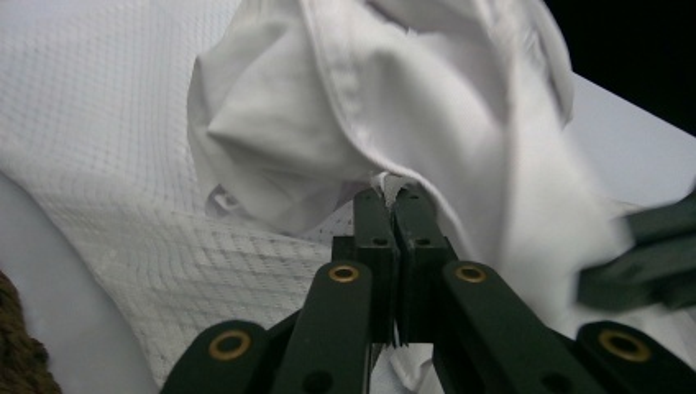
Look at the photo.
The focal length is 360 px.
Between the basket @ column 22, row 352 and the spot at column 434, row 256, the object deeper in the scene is the basket @ column 22, row 352.
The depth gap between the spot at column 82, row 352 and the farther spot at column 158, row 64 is 0.11 m.
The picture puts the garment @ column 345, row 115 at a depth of 0.12 m.
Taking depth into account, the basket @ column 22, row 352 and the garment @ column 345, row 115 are 0.14 m apart.
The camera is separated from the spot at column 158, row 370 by 0.14 m.
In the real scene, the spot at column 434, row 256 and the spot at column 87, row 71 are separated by 0.26 m, point to point.
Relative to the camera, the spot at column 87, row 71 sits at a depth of 0.23 m.
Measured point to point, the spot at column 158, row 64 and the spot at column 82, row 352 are 0.19 m apart.
